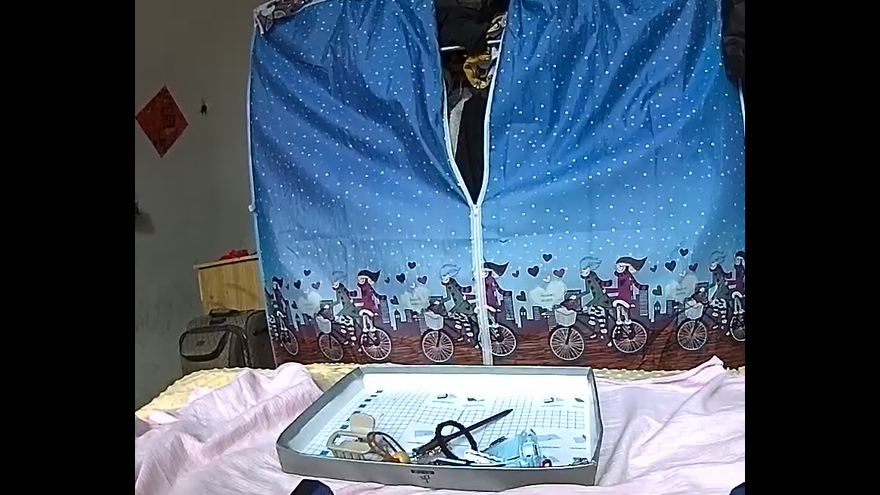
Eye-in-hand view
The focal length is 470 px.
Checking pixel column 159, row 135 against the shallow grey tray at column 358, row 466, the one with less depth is the shallow grey tray at column 358, row 466.
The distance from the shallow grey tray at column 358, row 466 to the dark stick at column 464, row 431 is 0.12 m.
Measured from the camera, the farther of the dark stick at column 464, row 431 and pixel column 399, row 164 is pixel column 399, row 164.
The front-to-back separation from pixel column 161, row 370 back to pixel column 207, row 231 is 0.47 m.
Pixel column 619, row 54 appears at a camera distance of 1.14 m.
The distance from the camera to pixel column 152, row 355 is 2.18 m.
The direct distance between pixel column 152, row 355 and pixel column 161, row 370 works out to 0.10 m.
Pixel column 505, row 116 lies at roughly 1.26 m from the camera.
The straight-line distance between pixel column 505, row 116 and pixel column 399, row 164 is 0.33 m.
